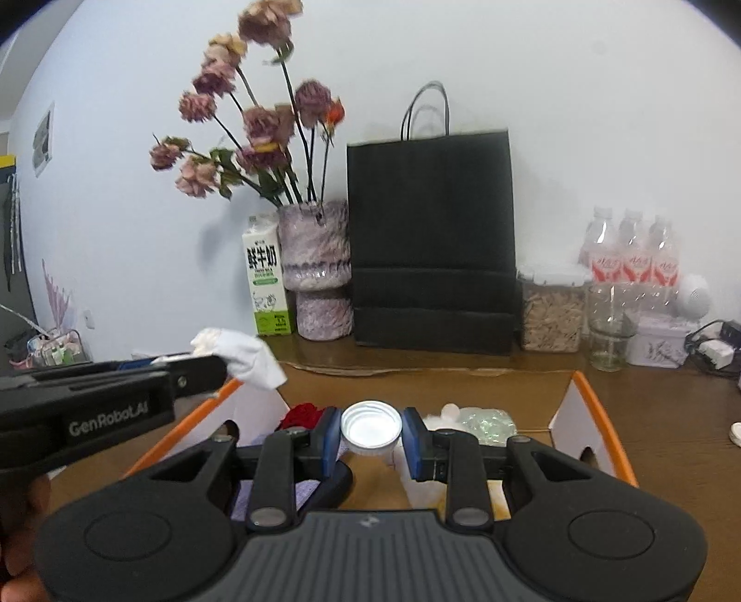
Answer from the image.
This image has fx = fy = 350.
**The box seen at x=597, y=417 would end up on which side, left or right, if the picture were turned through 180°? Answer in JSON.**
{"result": "left"}

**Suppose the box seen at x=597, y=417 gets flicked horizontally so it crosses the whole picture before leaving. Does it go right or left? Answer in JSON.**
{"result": "left"}

